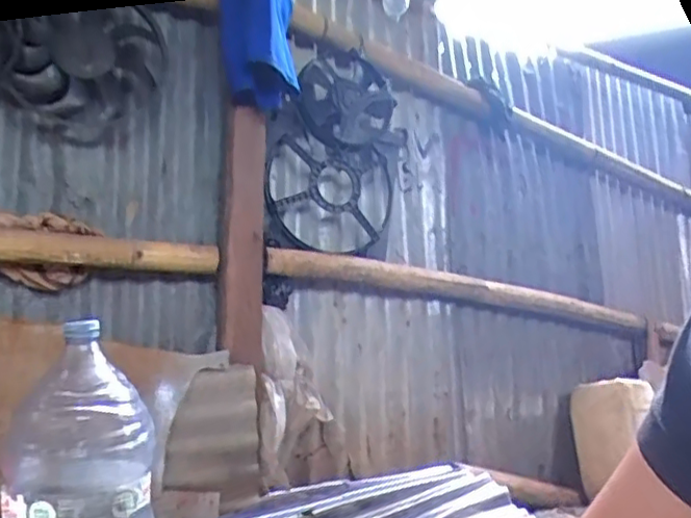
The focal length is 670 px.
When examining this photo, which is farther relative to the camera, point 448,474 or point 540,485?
point 540,485

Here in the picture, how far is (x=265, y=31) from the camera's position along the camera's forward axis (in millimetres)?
1541

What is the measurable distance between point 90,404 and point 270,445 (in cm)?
66.5

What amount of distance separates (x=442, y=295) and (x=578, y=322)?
23.32 inches

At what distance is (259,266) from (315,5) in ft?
2.33

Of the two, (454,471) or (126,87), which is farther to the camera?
(454,471)

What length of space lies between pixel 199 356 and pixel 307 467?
1.610 ft

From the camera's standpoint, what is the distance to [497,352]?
6.885 ft

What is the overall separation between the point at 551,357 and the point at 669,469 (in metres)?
1.97

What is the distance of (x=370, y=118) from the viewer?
1805 mm

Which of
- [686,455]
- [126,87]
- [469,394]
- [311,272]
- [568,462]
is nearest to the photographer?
[686,455]

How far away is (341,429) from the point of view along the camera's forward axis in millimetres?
1864

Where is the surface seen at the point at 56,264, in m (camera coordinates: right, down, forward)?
(-0.654, 0.013, 1.523)

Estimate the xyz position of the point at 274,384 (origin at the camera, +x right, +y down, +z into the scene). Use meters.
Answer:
(-0.178, 0.314, 1.681)

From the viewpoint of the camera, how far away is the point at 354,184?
182.3 cm

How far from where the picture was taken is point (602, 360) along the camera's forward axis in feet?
7.61

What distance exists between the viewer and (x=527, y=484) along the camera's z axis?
208.0 cm

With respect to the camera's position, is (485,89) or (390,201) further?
(485,89)

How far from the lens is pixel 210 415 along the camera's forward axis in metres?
1.62

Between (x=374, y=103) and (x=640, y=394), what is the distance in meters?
1.23

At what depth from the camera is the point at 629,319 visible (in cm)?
243.6

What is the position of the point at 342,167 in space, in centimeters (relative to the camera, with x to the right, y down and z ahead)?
(-0.7, -24.1, 178.2)

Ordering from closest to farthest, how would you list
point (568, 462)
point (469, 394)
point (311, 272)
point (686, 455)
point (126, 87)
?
point (686, 455), point (126, 87), point (311, 272), point (469, 394), point (568, 462)
